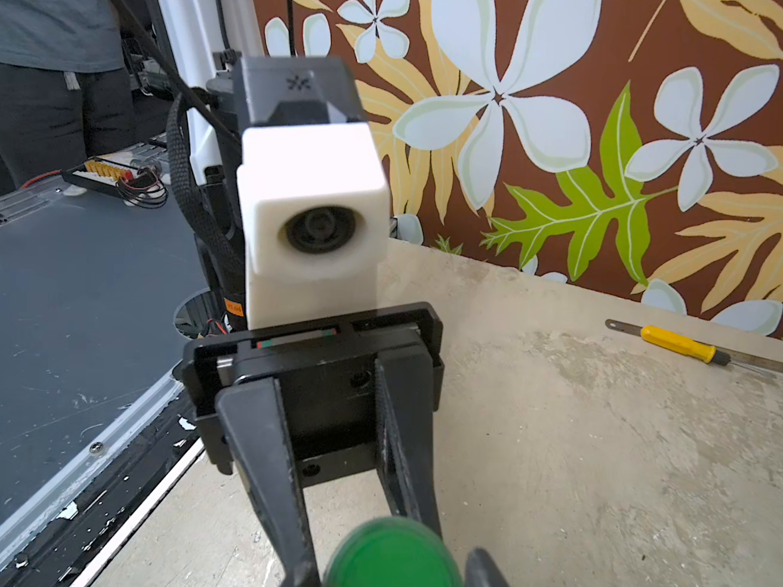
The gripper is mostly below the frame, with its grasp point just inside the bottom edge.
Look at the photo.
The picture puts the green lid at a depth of 9 centimeters.
